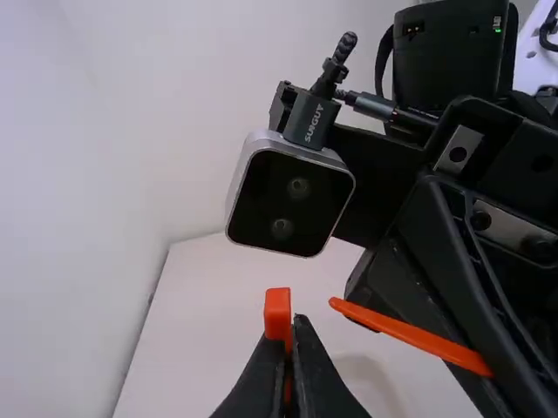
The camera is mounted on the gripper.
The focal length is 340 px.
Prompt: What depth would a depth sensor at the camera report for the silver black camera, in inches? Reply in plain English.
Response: The silver black camera lies at roughly 5.0 inches from the camera.

